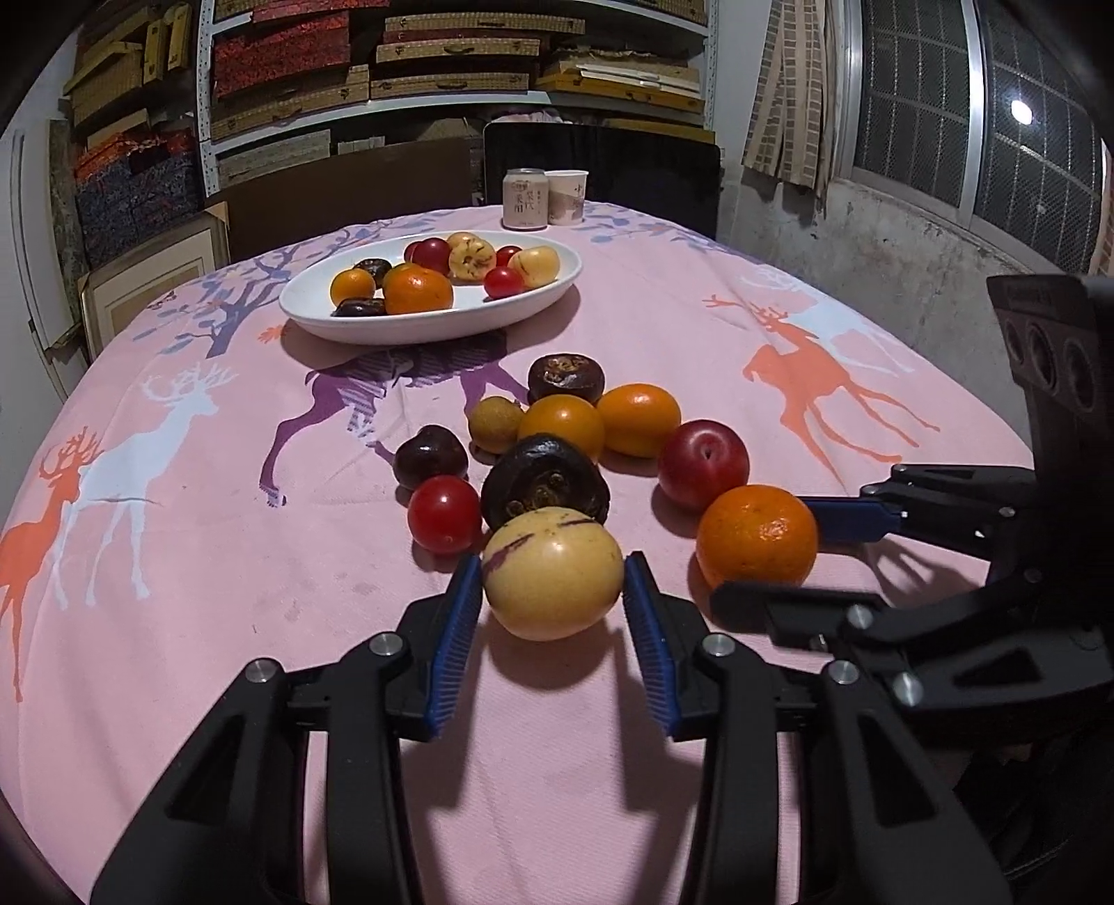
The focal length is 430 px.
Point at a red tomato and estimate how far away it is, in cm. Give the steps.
Position in the image: (443, 514)
Endpoints: (444, 475), (444, 555)
Apparent span = 555 - 475 = 80 px
Real span: about 2.9 cm
Depth = focal length * real span / apparent span = 430 * 2.9 / 80 = 15.6 cm
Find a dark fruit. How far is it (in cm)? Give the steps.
Position in the image: (431, 454)
Endpoints: (393, 465), (462, 445)
Apparent span = sqrt((462 - 393)^2 + (465 - 445)^2) = 72 px
Real span: about 3.0 cm
Depth = focal length * real span / apparent span = 430 * 3.0 / 72 = 17.9 cm
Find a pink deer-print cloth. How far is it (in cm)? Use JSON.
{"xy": [207, 514], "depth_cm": 16.0}
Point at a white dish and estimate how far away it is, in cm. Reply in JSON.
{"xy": [303, 300], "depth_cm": 29.9}
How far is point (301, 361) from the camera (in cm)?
26.2
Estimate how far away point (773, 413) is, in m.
0.229
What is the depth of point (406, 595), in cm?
14.4
